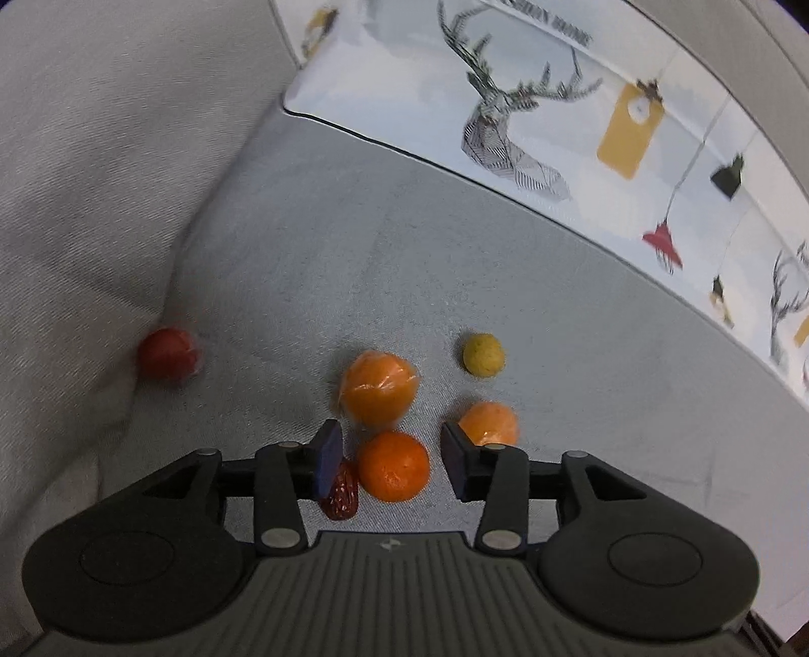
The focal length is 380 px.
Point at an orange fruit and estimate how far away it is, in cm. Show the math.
Pixel: (392, 464)
Endpoints: (357, 466), (429, 466)
Size in pixels = 429 - 357 = 72 px
Physical size ~ 3.7 cm
Distance from the camera = focal length * physical size / size in pixels = 380 * 3.7 / 72 = 19.5 cm
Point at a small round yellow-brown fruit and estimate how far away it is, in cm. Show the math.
Pixel: (484, 357)
Endpoints: (484, 333), (484, 377)
Size in pixels = 377 - 333 = 44 px
Physical size ~ 2.7 cm
Distance from the camera = focal length * physical size / size in pixels = 380 * 2.7 / 44 = 23.3 cm
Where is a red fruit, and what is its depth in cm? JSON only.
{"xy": [170, 354], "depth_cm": 17.1}
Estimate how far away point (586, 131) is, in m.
0.338
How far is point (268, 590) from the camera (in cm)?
4.6
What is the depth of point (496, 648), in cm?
3.6
